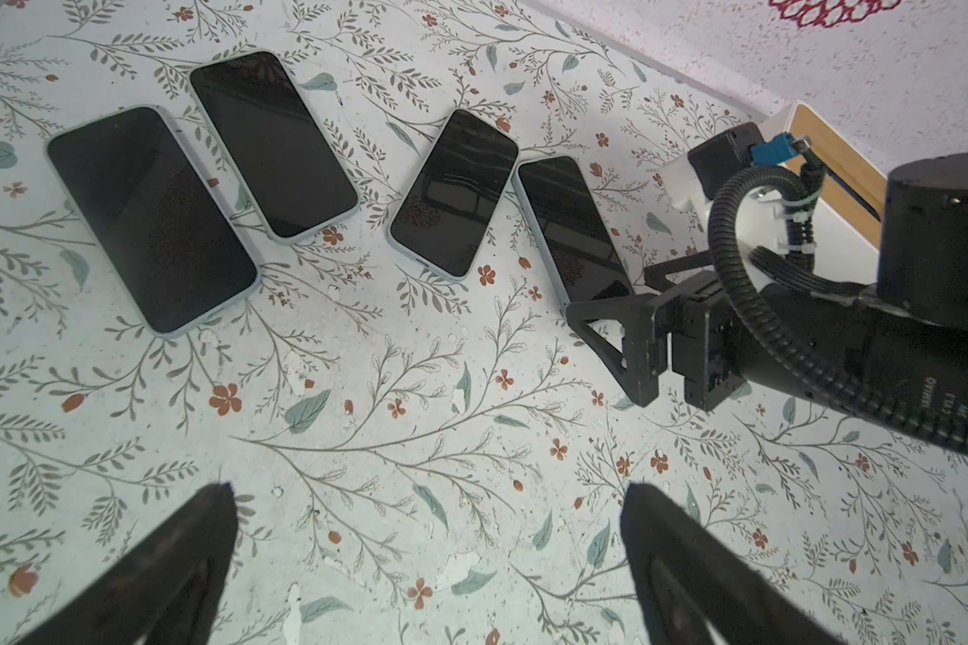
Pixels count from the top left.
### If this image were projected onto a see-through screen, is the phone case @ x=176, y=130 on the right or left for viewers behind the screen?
right

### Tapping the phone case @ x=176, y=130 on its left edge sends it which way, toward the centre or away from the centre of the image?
toward the centre

